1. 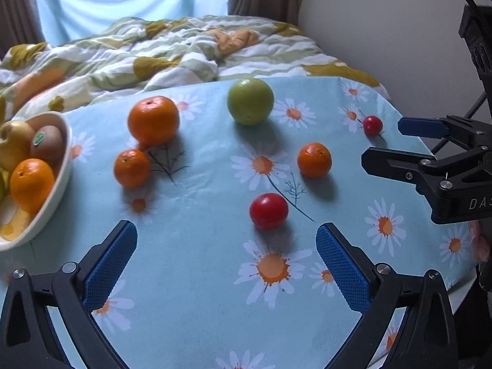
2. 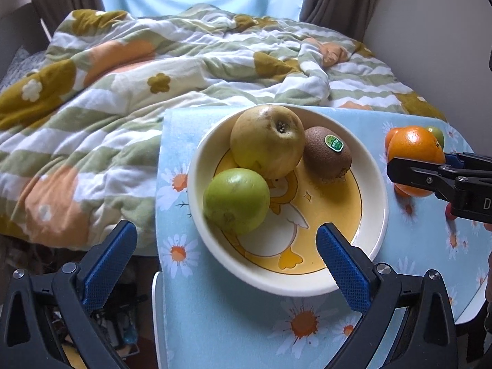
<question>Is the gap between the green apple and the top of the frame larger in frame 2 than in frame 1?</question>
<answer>yes</answer>
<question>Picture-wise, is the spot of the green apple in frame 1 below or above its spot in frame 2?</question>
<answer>above</answer>
